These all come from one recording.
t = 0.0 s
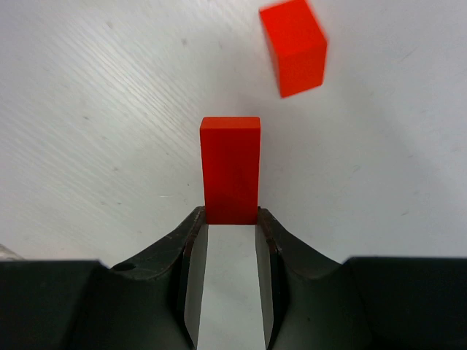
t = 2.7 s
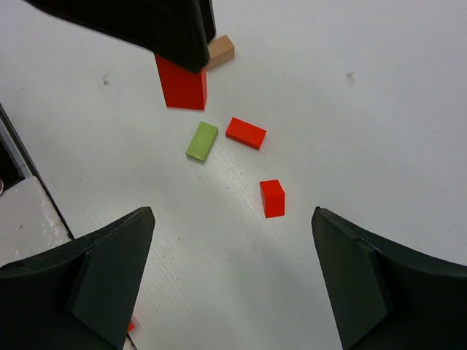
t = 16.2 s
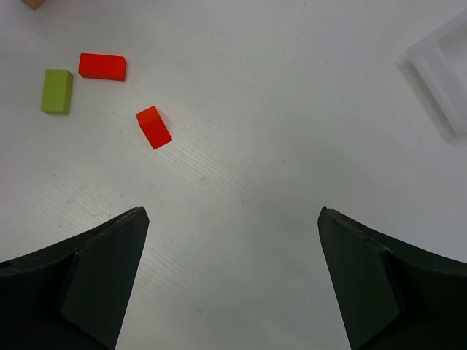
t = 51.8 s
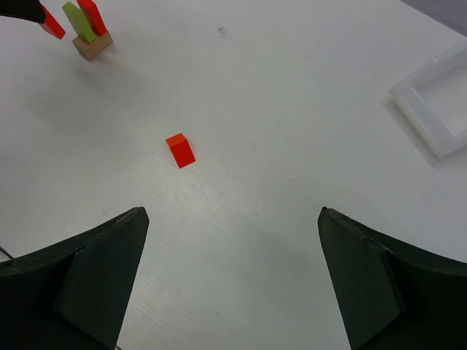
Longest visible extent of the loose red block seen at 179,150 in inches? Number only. 1.8
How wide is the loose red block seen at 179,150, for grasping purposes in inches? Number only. 1.0
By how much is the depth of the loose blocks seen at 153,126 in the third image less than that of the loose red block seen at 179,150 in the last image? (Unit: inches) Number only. 2.5
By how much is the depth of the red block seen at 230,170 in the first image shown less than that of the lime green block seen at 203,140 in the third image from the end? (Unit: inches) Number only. 10.1
